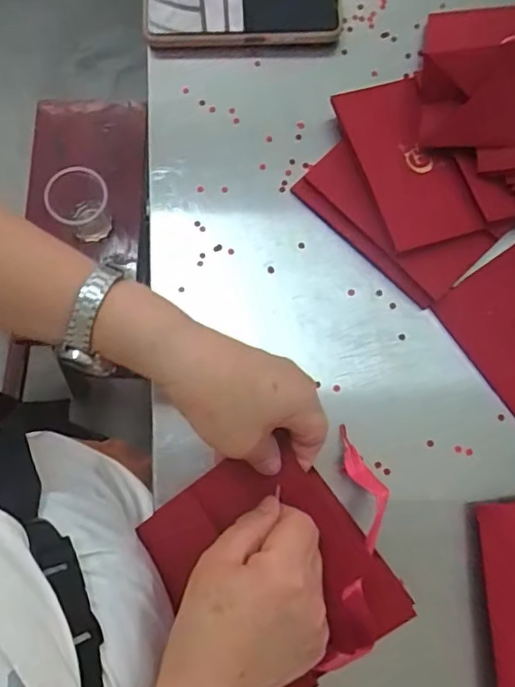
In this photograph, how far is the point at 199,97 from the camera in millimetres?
447

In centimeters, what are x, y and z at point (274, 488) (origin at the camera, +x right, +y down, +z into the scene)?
(1.1, 9.0, 33.6)

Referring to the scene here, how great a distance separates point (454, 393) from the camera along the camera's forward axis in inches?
15.56

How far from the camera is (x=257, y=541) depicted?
0.30 metres

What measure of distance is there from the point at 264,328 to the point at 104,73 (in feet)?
4.33

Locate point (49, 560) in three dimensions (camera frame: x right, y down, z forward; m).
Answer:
(-0.105, 0.109, 0.272)

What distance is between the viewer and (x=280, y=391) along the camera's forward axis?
0.965 ft

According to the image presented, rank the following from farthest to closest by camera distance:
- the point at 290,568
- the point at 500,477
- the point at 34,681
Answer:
the point at 500,477
the point at 290,568
the point at 34,681

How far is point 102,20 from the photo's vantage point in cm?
143.9

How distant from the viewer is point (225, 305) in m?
0.41

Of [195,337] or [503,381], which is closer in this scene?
[195,337]

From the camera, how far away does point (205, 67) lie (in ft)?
1.48

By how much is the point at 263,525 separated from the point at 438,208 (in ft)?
0.87

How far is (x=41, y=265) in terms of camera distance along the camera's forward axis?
263 millimetres

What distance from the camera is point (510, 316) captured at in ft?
1.33

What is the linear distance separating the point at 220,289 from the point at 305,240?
0.255ft

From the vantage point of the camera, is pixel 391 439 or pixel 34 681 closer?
pixel 34 681

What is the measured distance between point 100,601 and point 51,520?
5.2cm

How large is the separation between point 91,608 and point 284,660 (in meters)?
0.10

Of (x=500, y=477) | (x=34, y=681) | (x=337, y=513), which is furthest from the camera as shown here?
(x=500, y=477)

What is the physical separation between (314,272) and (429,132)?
14.2 centimetres

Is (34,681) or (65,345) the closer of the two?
(34,681)

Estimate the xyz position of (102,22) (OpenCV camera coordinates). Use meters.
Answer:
(-0.415, -0.856, 1.439)
